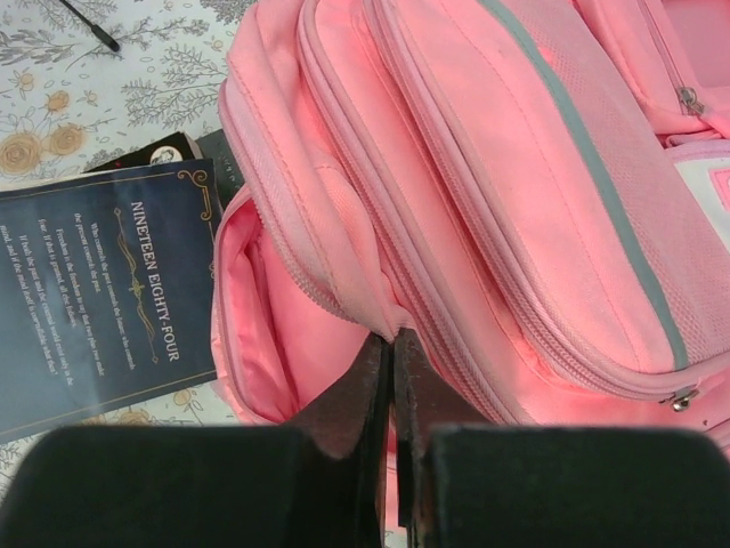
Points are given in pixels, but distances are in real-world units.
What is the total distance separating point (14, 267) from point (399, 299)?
0.240 metres

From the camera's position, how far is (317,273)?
142mm

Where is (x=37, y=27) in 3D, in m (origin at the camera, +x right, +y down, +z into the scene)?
(-0.295, -0.221, 0.461)

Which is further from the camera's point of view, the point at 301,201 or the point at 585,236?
the point at 585,236

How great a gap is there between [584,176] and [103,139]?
401mm

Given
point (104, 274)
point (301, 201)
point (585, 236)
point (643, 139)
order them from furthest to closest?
point (104, 274) > point (643, 139) > point (585, 236) > point (301, 201)

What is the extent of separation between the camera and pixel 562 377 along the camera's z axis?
6.39 inches

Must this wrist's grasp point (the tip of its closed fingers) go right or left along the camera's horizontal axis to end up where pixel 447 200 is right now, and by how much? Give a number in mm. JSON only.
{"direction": "right", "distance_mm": 21}

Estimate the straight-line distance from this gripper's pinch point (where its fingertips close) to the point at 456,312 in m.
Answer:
0.025

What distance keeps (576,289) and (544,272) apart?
0.042 ft

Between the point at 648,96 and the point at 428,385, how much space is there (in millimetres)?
255

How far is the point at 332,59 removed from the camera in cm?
17.1

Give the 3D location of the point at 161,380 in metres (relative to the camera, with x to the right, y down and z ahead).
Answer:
(-0.128, 0.068, 0.319)

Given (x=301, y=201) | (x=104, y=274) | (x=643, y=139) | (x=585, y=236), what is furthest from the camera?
(x=104, y=274)

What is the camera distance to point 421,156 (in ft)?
0.568

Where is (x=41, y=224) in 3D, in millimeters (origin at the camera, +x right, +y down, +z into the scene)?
(-181, -28, 286)

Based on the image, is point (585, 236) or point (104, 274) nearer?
point (585, 236)

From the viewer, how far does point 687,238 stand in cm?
18.5

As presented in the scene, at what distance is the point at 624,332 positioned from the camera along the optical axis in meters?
0.160

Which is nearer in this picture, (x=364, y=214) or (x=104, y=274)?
(x=364, y=214)

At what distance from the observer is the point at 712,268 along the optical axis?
185 millimetres

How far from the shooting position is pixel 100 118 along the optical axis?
0.434 m

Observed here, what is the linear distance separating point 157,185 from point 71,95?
0.694 feet

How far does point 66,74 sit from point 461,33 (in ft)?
1.346

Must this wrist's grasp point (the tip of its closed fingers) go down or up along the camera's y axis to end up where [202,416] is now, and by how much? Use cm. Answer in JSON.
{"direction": "down", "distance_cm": 8.4}

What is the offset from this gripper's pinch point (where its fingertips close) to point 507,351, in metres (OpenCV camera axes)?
(0.040, 0.006, 0.015)

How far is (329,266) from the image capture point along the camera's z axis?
0.468 feet
